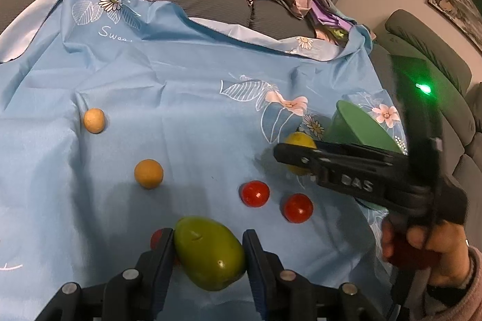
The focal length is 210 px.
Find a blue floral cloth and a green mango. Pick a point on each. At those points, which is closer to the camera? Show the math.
Blue floral cloth: pixel (176, 102), depth ≈ 25.4 cm
Green mango: pixel (209, 258), depth ≈ 9.3 cm
Depths: 9.3 < 25.4
Answer: green mango
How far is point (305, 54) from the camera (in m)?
0.532
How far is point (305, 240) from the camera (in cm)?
19.8
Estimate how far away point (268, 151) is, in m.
0.269
